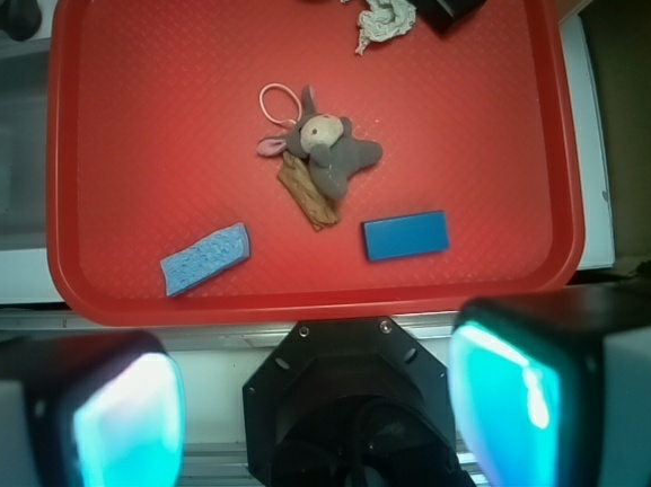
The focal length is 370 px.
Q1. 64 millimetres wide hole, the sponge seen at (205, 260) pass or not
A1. yes

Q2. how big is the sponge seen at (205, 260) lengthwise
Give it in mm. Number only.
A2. 68

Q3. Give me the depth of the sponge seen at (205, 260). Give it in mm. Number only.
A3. 269

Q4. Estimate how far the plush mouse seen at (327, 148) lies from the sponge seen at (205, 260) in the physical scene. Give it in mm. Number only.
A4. 119

